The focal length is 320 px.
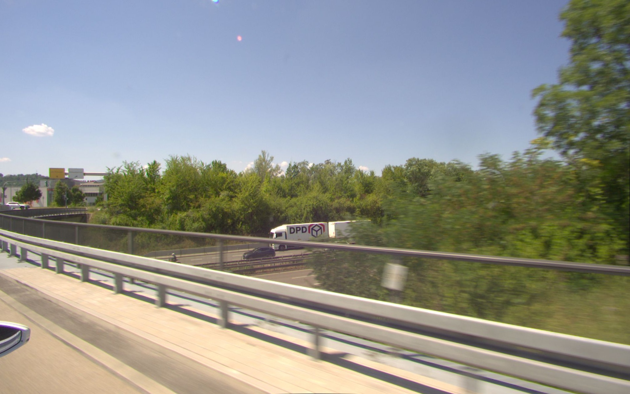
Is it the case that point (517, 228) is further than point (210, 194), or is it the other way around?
point (210, 194)

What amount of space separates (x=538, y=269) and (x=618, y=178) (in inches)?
166

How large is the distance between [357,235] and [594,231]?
248 inches

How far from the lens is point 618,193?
9.56m

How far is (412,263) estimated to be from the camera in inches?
306

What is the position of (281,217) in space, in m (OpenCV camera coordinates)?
(-6.20, 2.59, 59.01)

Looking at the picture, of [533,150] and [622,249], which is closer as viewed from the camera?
[622,249]

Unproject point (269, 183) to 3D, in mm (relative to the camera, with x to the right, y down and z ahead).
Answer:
(-9597, -3906, 67122)

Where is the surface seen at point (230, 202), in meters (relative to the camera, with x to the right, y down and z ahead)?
(-15.18, -0.17, 57.36)

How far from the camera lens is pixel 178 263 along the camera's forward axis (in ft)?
16.2

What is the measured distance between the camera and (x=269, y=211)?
58.3 m

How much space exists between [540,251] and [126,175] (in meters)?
61.7

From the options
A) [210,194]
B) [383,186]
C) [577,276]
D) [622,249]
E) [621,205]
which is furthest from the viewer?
[383,186]

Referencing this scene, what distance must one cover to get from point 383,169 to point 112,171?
190 ft

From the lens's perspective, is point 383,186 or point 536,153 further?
point 383,186

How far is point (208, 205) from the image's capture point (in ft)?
185

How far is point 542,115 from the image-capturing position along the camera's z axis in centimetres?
854

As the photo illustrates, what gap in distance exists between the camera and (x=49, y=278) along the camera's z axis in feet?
21.0

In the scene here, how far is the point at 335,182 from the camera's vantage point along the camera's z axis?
7045cm

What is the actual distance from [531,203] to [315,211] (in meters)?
54.7

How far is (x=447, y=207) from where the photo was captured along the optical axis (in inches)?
398

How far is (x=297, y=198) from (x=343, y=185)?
11086 mm

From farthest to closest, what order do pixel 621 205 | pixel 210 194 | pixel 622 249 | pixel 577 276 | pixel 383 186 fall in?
pixel 383 186, pixel 210 194, pixel 621 205, pixel 622 249, pixel 577 276
